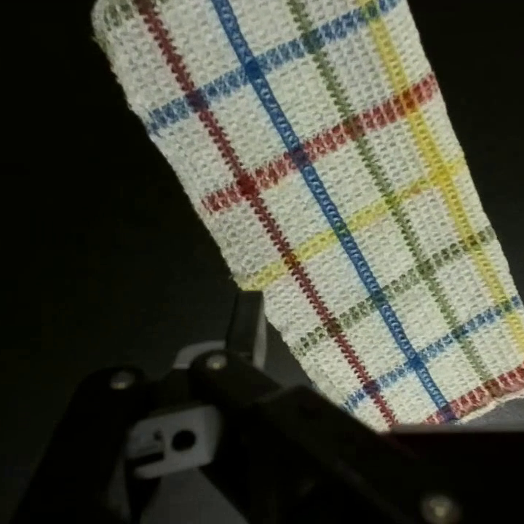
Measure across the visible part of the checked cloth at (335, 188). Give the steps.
Physical size ≈ 12.8 cm
Opposite edges: (213, 237), (457, 141)
Size in the image = √((457 - 213)² + (237 - 141)²) = 262 px
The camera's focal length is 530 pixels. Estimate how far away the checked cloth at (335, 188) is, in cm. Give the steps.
Distance = focal length · physical size / size in the image = 530 · 12.8 / 262 = 25.9 cm
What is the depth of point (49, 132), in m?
0.234
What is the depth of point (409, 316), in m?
0.288
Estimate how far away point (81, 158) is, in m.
0.239
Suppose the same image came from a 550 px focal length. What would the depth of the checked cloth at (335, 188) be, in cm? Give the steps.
Distance = focal length · physical size / size in the image = 550 · 12.8 / 262 = 26.9 cm
